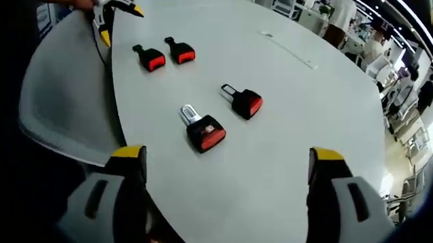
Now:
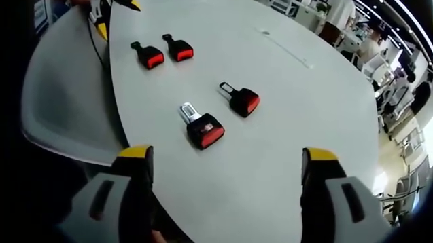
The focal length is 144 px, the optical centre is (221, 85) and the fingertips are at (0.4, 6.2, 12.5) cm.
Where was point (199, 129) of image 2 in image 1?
[199, 131]
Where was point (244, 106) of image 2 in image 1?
[246, 107]
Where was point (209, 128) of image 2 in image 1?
[210, 130]
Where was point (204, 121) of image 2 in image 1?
[204, 122]
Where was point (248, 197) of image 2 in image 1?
[251, 201]
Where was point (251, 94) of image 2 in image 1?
[253, 95]
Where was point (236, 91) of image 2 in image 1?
[239, 92]
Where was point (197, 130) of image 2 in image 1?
[197, 132]
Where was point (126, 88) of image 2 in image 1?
[127, 90]
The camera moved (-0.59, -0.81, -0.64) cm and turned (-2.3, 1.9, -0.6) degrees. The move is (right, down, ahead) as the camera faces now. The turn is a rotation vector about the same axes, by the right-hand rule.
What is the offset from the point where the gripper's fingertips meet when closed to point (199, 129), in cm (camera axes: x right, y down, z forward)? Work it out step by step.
In image 1: (199, 131)
Lens distortion: small
With the camera's turn undone = (199, 131) rotated by (2.3, -1.9, 0.6) degrees = (194, 125)
Parallax in x = 194 - 199 = -5 px, too small to triangulate
Depth ≈ 21.2 cm
Right of the camera ≈ -3.4 cm
Down from the camera ≈ 6.9 cm
Offset = (right, down, depth) - fingertips = (-3.4, 6.9, 21.2) - (0.4, 6.2, 12.5) = (-3.8, 0.7, 8.7) cm
Would closing now pinch that exact spot? no
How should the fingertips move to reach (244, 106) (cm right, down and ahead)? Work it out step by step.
In image 1: (246, 107)
Lens distortion: small
With the camera's turn undone = (246, 107) rotated by (2.3, -1.9, 0.6) degrees = (241, 101)
Parallax in y = 101 - 106 = -5 px, too small to triangulate
Depth ≈ 26.5 cm
Right of the camera ≈ 4.4 cm
Down from the camera ≈ 3.9 cm
Offset = (right, down, depth) - fingertips = (4.4, 3.9, 26.5) - (0.4, 6.2, 12.5) = (4.0, -2.3, 14.0) cm
Would closing now pinch that exact spot? no
